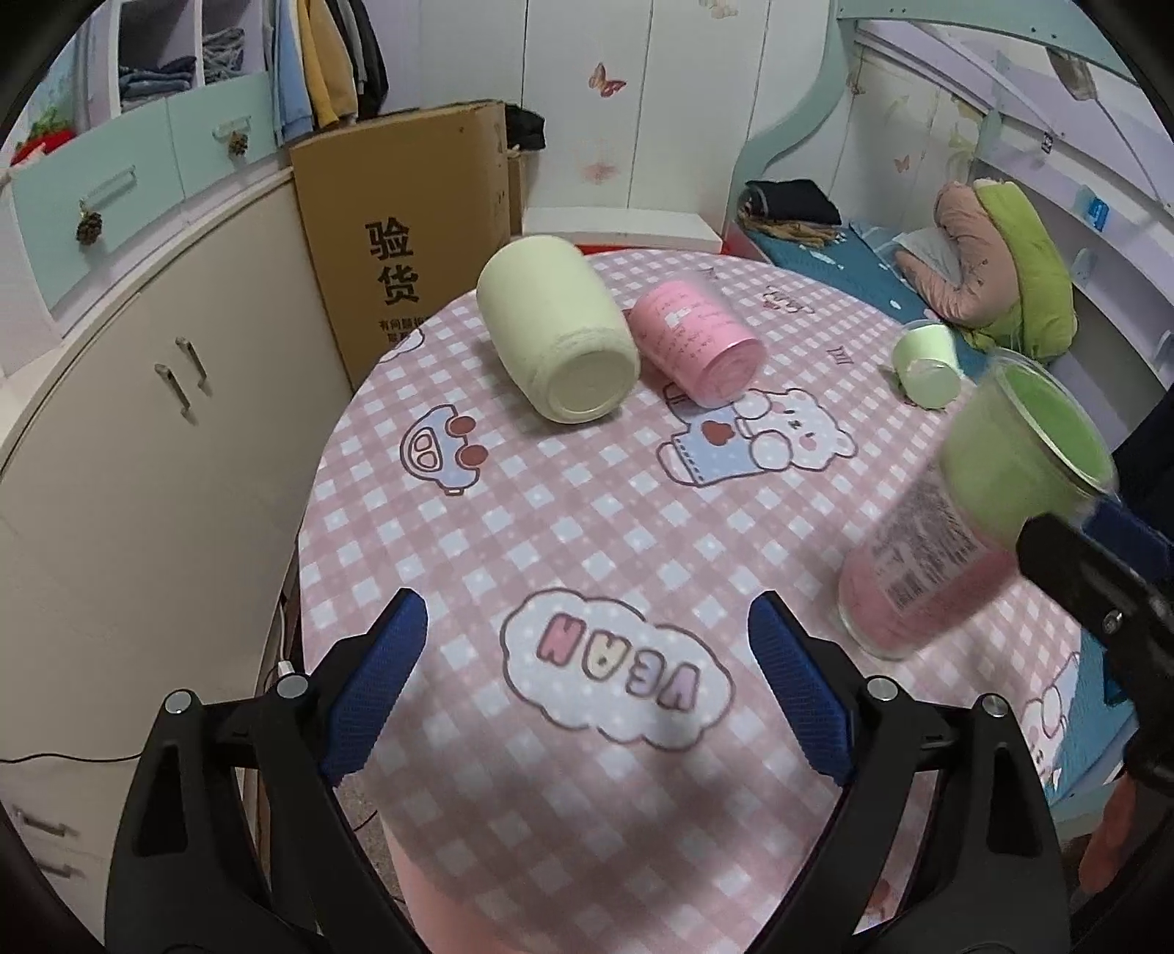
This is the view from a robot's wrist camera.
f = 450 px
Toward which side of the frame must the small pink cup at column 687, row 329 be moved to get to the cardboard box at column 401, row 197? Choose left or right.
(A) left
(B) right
(A)
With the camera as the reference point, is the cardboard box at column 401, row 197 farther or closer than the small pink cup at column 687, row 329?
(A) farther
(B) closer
(A)
